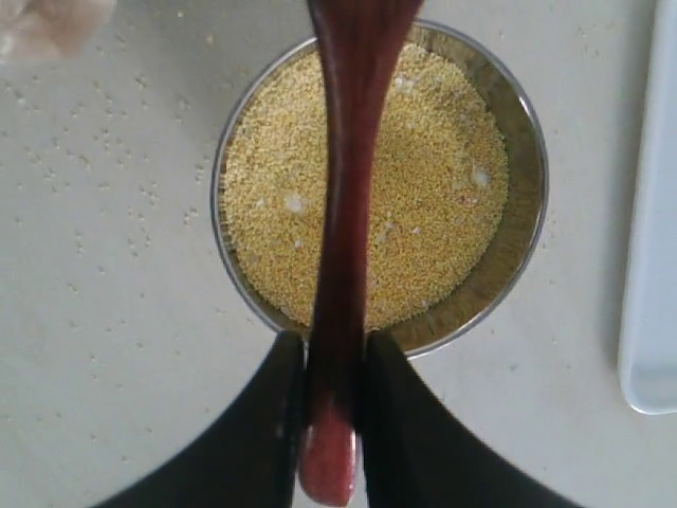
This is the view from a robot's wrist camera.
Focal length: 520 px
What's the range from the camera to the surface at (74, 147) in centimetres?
25
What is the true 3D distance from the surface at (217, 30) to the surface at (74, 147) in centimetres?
9
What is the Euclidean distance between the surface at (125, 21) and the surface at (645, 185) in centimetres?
28
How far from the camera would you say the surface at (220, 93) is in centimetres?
25
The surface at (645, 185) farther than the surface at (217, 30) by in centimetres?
5
